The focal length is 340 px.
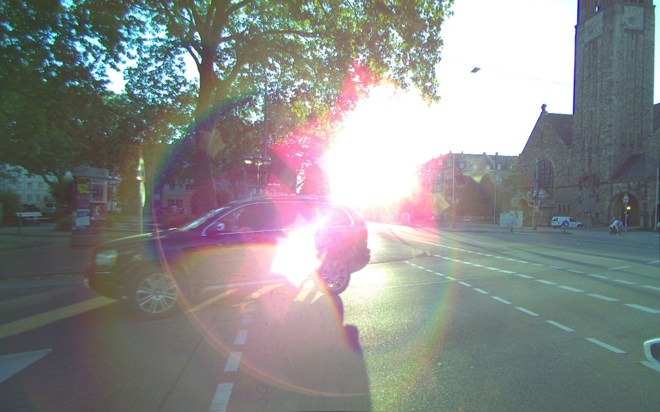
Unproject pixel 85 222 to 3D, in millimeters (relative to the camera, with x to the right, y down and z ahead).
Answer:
(-8872, 488, 12166)

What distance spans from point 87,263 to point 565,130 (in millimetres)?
72073

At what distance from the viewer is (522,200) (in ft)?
219

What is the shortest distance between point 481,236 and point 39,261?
22584mm

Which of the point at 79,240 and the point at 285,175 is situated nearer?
the point at 79,240

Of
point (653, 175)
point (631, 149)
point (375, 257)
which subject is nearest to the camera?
point (375, 257)

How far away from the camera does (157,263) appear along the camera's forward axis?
191 inches

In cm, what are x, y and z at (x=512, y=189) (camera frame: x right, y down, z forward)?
(3521, -360, 6644)

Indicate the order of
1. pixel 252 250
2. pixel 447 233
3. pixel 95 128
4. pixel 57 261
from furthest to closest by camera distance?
pixel 447 233 → pixel 95 128 → pixel 57 261 → pixel 252 250

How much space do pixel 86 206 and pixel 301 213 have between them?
33.6 feet

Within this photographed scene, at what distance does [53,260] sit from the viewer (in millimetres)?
9149

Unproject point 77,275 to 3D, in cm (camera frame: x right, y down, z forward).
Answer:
(-595, 150, 789)

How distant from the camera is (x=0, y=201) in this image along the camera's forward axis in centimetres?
2014

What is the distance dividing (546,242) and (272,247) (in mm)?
18012

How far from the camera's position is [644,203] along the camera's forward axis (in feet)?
148

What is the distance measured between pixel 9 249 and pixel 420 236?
20.4m

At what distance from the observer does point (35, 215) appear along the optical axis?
2243cm

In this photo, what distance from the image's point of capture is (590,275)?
8.48 meters

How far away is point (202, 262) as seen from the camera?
5245 mm

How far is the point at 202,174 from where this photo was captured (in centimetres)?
1359

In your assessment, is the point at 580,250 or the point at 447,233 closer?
the point at 580,250

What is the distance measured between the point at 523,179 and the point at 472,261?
67.4 m

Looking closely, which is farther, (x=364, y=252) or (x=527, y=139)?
(x=527, y=139)
